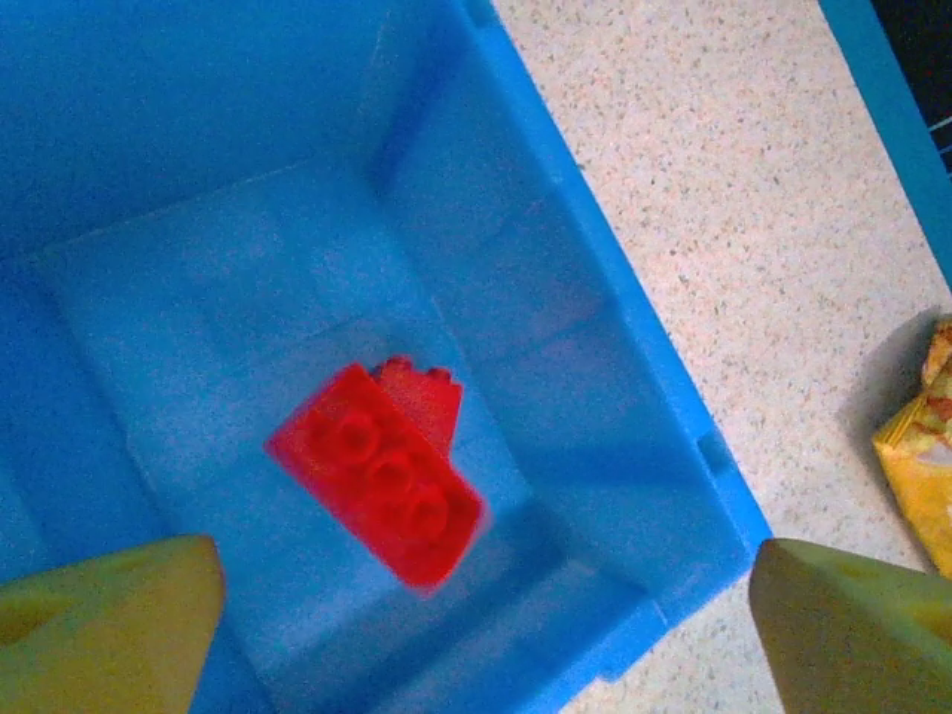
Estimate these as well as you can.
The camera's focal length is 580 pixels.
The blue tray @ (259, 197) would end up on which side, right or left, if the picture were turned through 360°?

Left.

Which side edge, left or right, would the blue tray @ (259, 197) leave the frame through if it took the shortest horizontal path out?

Left.

